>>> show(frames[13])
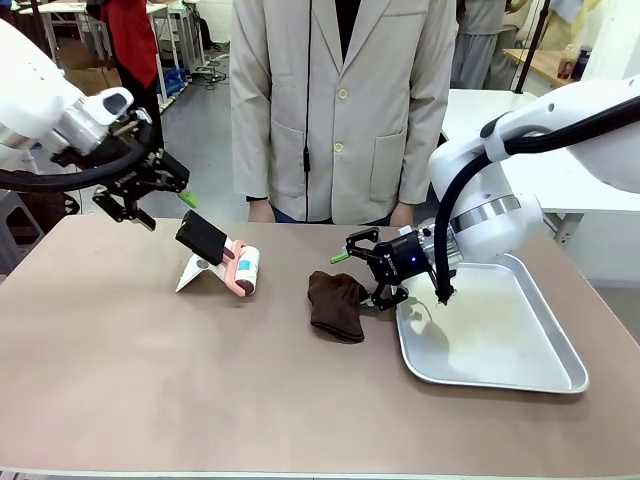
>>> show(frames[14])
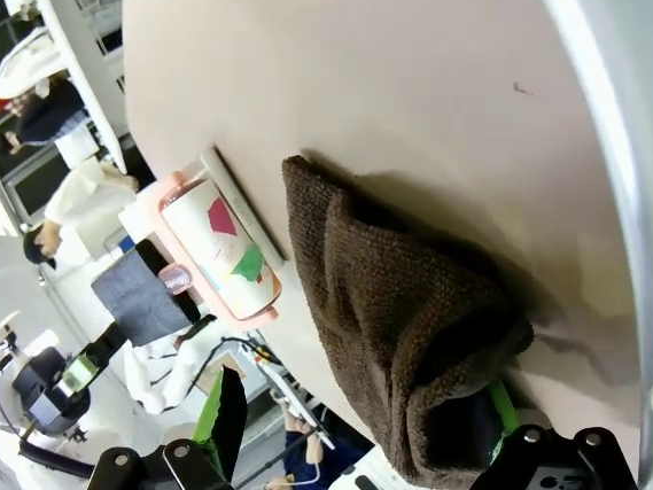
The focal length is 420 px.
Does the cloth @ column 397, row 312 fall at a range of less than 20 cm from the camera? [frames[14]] yes
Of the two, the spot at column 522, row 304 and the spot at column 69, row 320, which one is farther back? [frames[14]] Farther: the spot at column 69, row 320
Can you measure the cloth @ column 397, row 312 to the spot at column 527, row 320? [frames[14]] 4.3 cm or so.
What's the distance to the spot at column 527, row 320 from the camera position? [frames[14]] Around 12.0 cm.
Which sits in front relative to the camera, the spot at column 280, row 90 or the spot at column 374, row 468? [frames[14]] The spot at column 280, row 90 is nearer the lens.
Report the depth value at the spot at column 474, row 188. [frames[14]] I'd estimate 11.5 cm.
